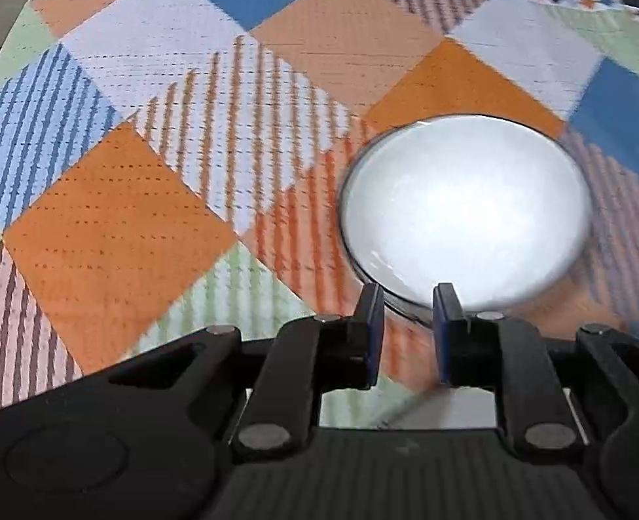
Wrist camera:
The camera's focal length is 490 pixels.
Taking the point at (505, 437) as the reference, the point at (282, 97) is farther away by 268 mm.
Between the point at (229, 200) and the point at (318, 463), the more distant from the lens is the point at (229, 200).
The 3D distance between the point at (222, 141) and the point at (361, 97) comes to 104 mm.
